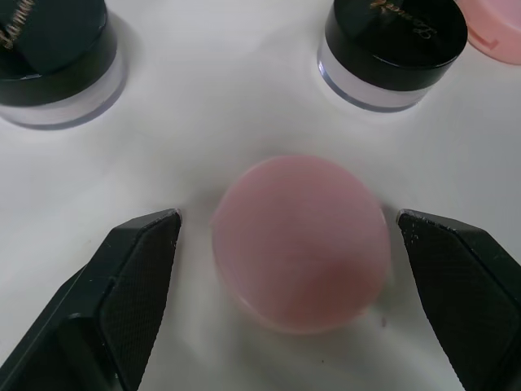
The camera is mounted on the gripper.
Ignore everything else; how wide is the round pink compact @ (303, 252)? 48 millimetres
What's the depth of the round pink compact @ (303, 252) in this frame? 83 millimetres
